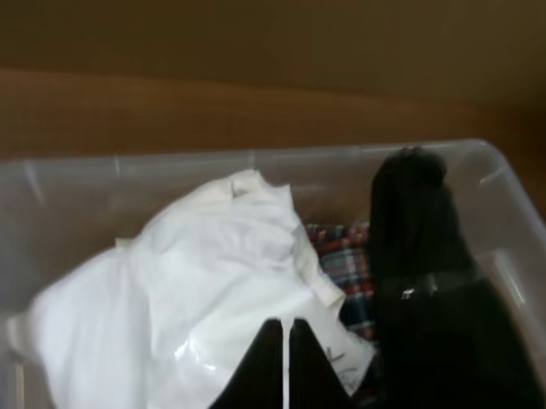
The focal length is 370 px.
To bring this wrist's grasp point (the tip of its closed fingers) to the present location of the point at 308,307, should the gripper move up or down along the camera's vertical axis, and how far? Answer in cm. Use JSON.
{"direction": "down", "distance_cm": 2.6}

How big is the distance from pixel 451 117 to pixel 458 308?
395 millimetres

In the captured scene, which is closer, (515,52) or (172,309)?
(172,309)

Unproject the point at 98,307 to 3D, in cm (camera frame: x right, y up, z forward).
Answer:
(-9.2, -5.5, 19.9)

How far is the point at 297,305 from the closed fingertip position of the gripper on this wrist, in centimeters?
12.2

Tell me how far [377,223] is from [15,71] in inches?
14.69

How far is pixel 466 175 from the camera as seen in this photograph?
0.324 meters

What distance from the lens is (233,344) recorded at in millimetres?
200

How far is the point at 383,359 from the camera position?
0.845ft

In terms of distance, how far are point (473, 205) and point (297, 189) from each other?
0.580ft

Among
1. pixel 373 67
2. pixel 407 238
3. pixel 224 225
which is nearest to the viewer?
pixel 224 225

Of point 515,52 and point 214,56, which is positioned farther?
point 515,52

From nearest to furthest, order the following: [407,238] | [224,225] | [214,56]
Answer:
[224,225] < [407,238] < [214,56]

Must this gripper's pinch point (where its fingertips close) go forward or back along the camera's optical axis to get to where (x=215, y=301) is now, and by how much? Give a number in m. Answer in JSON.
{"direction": "forward", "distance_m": 0.112}

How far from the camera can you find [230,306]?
20.6 centimetres

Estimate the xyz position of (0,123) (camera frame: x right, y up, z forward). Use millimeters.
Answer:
(-245, 73, 342)

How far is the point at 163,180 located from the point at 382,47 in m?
0.336

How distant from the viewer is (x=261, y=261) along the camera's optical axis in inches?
8.67

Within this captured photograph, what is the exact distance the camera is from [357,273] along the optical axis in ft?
0.961

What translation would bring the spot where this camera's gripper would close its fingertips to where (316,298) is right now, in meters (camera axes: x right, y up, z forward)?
(0.023, -0.023, 0.127)

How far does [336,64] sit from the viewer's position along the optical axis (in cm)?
44.8

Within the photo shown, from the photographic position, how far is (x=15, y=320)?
0.201 m

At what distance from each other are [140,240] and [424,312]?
0.189m

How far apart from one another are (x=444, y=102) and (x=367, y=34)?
21.7 cm

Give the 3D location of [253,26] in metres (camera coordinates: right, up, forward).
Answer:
(-0.020, 0.182, 0.378)

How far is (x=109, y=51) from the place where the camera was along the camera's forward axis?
1.226 ft
